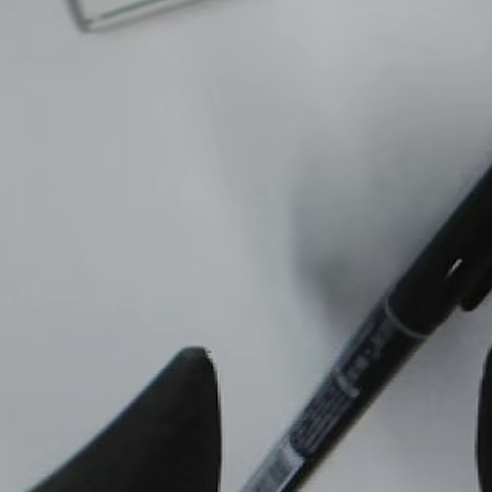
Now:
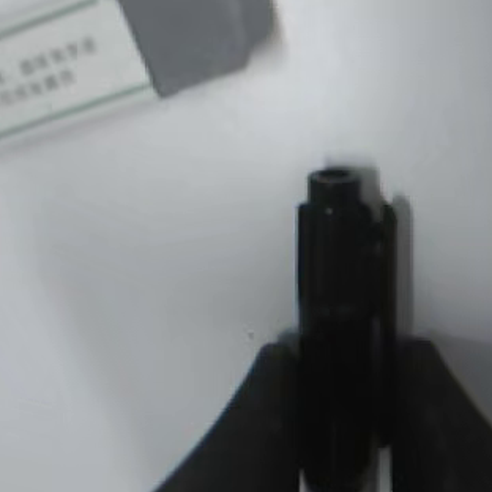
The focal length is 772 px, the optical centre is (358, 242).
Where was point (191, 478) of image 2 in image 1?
on the gripper
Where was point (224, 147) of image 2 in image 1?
[382, 7]
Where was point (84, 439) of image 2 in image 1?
[237, 268]
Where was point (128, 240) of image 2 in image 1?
[291, 90]
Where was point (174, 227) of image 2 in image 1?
[331, 80]
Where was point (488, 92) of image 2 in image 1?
out of view
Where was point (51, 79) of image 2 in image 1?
out of view
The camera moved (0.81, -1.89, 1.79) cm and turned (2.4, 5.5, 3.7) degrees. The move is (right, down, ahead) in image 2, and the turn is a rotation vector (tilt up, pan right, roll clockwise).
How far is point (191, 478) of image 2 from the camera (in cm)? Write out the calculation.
Match in image 1: it moves with the camera, so can't triangulate
Estimated depth ≈ 8.1 cm
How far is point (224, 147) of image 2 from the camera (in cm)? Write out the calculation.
Match in image 1: (382, 7)
Lens distortion: small
Corrected for the turn = (382, 7) rotated by (-2.4, -5.5, -3.7) degrees = (294, 43)
Parallax in y = 43 - 147 = -104 px
Pixels from centre = 43 - 242 = -199 px
Depth = (focal length × move down - pixels from centre × move ahead) / parallax = (772 × (-1.89) - (-199) × 1.79) / (-104) = (-1459.08 - (-356.21)) / (-104) = -1102.87 / (-104) = 10.6 cm
